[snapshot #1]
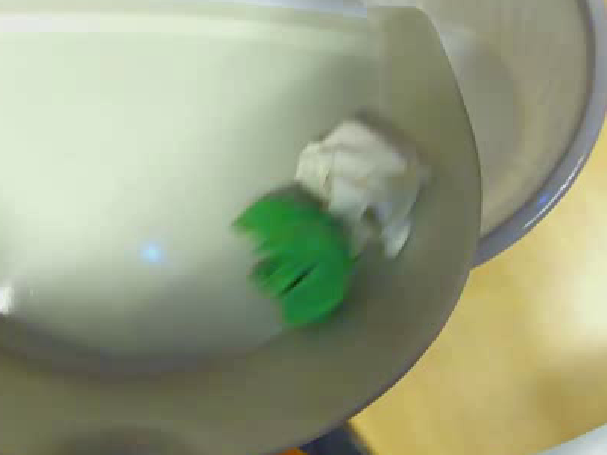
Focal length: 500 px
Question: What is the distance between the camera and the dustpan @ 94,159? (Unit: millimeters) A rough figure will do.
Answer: about 125 mm

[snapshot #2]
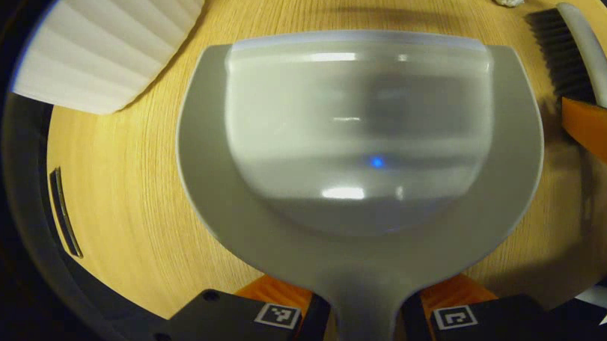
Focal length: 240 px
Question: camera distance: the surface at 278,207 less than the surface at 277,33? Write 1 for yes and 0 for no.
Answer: 1

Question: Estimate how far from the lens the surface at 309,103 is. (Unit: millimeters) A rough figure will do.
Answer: about 141 mm

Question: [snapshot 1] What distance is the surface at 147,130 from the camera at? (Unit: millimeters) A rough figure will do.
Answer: about 129 mm

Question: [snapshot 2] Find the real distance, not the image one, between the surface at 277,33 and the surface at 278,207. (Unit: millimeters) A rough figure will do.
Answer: about 176 mm

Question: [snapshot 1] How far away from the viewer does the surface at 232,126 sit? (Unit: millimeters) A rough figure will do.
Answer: about 138 mm

